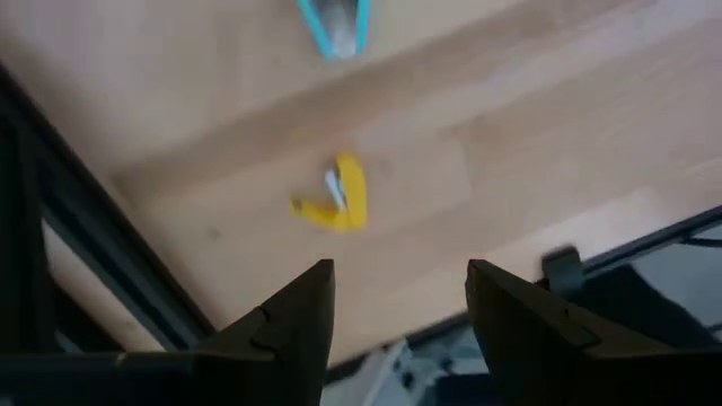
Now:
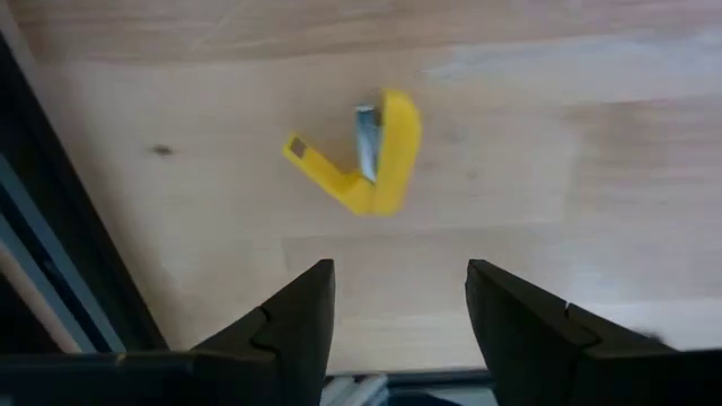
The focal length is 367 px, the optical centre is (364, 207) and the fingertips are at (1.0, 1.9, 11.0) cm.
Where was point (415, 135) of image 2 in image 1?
[361, 175]
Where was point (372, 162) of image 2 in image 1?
[342, 198]
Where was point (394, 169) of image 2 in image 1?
[356, 198]
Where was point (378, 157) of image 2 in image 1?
[344, 195]
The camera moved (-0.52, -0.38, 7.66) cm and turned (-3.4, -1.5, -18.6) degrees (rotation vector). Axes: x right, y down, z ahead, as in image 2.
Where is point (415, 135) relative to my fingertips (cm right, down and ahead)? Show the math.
Same point in image 1: (361, 175)
Lens distortion: small
Without the rotation = (361, 175) rotated by (3.4, 1.5, 18.6) degrees = (384, 156)
Shift in x = 384 - 415 = -31 px
Pixels from centre = 384 - 364 = 20 px
Depth = (focal length * move right - pixels from centre * move ahead) / shift = (367 * (-0.52) - 20 * 7.66) / (-31) = (-190.84 - 153.2) / (-31) = -344.04 / (-31) = 11.1 cm
Right of the camera = (x - centre x) * depth / focal length = (415 - 364) * 11.1 / 367 = 1.5 cm
Down from the camera = (y - centre y) * depth / focal length = (135 - 207) * 11.1 / 367 = -2.2 cm
Offset = (right, down, depth) - fingertips = (1.5, -2.2, 11.1) - (1.0, 1.9, 11.0) = (0.5, -4.1, 0.1) cm
Between the fingers? no
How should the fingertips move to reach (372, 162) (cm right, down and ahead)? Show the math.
Same point in image 1: (342, 198)
Lens distortion: small, but the point shifts too little to triangulate reliably
Depth by eye: about 12.0 cm
Right of the camera = (x - centre x) * depth / focal length = (372 - 364) * 12.0 / 367 = 0.3 cm
Down from the camera = (y - centre y) * depth / focal length = (162 - 207) * 12.0 / 367 = -1.5 cm
Offset = (right, down, depth) - fingertips = (0.3, -1.5, 12.0) - (1.0, 1.9, 11.0) = (-0.7, -3.4, 1.0) cm
Between the fingers? no
